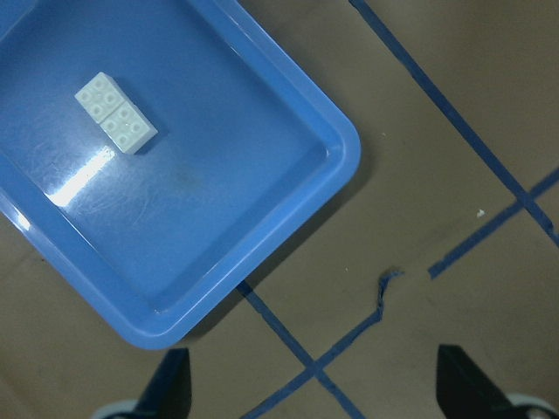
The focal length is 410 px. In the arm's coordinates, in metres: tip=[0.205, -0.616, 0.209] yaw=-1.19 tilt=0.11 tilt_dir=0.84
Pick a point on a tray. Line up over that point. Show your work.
Tray: pixel (154, 231)
Spot straight below the gripper: (307, 271)
Error right in the picture ≈ -0.139 m
Error up in the picture ≈ 0.038 m
Picture right, in the arm's axes = (cos(yaw), sin(yaw)) = (cos(-1.19), sin(-1.19)) = (0.372, -0.928)
Picture up, in the arm's axes = (-sin(yaw), cos(yaw)) = (0.928, 0.372)
Move = error right * picture right + error up * picture up = -0.139 * (0.372, -0.928) + 0.038 * (0.928, 0.372) = (-0.016, 0.143) m
Target = tip + move = (0.205, -0.616) + (-0.016, 0.143) = (0.189, -0.473) m
Length of the move = sqrt((-0.016)^2 + 0.143^2) = 0.144 m
Lined up to begin with (within 0.02 m)? 0.144 >= 0.02, so no
